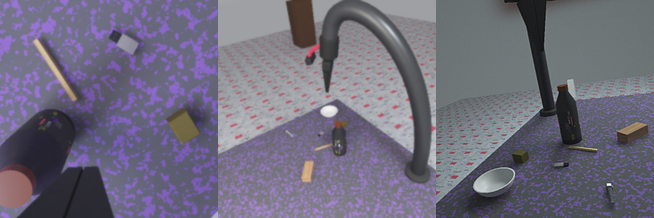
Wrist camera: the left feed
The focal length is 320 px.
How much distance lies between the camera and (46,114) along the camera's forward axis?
1.189 feet

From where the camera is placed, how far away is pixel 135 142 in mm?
406

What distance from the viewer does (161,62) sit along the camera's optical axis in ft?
1.273

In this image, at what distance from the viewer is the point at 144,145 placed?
16.02 inches

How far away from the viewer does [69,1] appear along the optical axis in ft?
1.232

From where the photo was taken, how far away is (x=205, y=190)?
1.373ft

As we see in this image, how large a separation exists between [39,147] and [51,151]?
11 millimetres

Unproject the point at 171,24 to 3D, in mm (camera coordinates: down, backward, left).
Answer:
(-101, -380, -75)

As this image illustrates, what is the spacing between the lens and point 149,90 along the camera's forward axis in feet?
1.294

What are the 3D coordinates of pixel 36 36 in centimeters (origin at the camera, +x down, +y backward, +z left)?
(-8.5, -38.3, 8.5)

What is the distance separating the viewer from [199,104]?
1.305 ft

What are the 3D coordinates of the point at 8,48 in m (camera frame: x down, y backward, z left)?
(-0.071, -0.385, 0.118)

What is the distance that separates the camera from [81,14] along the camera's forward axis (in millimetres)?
378
